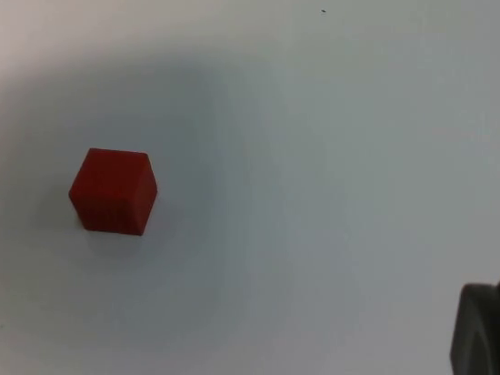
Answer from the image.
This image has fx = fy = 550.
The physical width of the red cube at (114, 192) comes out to 71 mm.
